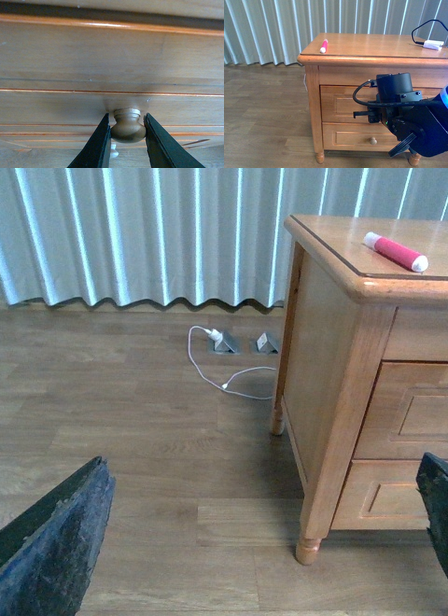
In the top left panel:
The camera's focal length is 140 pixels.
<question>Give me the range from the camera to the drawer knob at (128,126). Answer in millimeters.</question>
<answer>The depth is 83 millimeters.</answer>
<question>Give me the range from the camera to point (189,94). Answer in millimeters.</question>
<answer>The depth is 71 millimeters.</answer>
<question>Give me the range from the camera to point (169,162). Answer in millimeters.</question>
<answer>The depth is 59 millimeters.</answer>
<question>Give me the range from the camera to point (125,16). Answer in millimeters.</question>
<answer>The depth is 36 millimeters.</answer>
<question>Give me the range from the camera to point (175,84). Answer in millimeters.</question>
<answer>The depth is 62 millimeters.</answer>
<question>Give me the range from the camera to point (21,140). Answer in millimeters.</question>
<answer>The depth is 176 millimeters.</answer>
